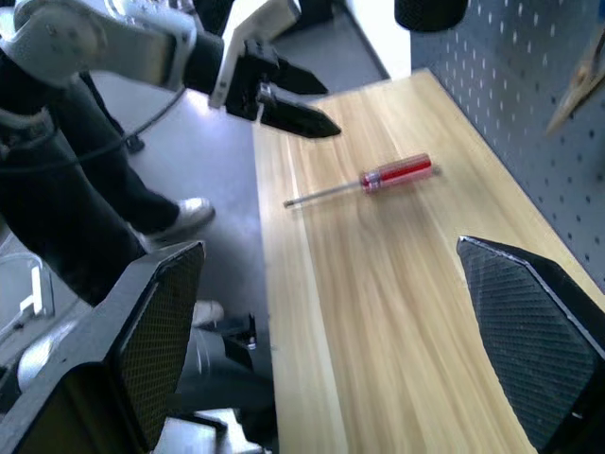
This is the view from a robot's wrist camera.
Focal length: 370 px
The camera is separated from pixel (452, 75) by 20.0 in.
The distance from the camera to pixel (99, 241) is 31.6 in.
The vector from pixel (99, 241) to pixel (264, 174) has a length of 19.1 in.
